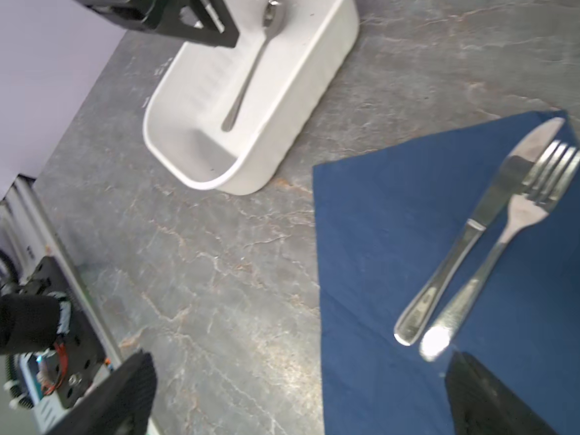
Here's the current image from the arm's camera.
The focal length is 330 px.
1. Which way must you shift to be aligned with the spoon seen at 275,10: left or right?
Pretty sure it's left.
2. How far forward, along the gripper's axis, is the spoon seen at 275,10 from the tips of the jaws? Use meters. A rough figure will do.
Estimated 0.38 meters.
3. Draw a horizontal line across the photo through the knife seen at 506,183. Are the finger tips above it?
Nope.
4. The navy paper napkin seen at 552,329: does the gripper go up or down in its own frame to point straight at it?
Move the gripper down.
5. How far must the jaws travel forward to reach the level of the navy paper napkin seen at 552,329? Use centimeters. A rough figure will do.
Around 8 centimeters forward.
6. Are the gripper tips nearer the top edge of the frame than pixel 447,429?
Yep.
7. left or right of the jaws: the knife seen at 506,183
Right!
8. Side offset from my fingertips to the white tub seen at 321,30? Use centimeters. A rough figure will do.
2 centimeters to the right or so.
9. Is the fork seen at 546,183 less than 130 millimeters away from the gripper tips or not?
Nope.
